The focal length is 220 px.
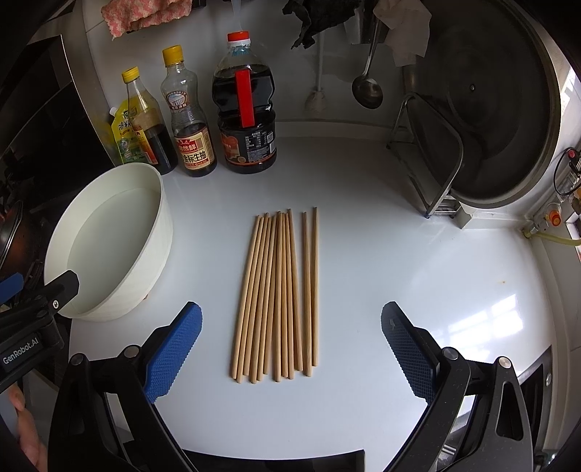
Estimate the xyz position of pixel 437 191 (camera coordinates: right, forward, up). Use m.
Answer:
(0.287, 0.364, 0.112)

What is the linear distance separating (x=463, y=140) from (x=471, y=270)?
22.5 centimetres

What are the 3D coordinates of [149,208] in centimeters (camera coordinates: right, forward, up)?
(-25.0, 33.0, 6.8)

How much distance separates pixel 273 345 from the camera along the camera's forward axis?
0.835 feet

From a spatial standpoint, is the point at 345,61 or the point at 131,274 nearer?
the point at 131,274

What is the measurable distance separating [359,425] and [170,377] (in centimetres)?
24.7

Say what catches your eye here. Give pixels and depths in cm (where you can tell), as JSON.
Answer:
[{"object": "black cloth", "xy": [316, 18]}, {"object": "yellow-capped soy sauce bottle", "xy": [191, 120], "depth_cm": 30.1}, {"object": "white table", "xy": [381, 225], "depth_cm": 34.8}, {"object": "wire rack", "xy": [458, 154]}, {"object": "metal ladle", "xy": [367, 86], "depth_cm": 31.8}, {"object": "large steel lid", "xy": [490, 108]}]

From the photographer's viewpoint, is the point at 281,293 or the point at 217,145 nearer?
the point at 281,293

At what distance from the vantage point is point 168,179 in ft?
1.325

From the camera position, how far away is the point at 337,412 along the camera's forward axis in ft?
0.689

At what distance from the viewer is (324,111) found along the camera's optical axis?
424mm

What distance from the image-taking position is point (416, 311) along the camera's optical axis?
274mm

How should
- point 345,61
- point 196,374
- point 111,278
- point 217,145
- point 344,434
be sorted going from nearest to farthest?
point 344,434, point 196,374, point 111,278, point 345,61, point 217,145

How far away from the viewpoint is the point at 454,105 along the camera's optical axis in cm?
22.9

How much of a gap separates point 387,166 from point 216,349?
18.26 inches

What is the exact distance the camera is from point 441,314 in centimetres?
26.9

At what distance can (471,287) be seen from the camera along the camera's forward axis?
11.42 inches
